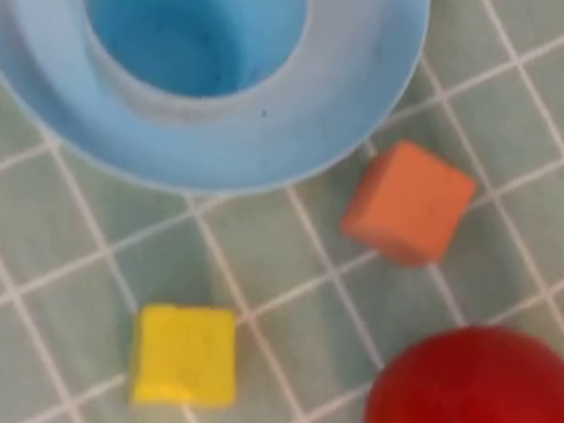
Give me the range from the camera to the point at (537,91). In cm, please. Just the number.
48.6

How far off is the point at (234,414) from whoever took this picture? In cm, please. Just the number.
42.8

How far into the scene is the point at (64,131), counting from the camera? In cm, please. Just the number.
41.8

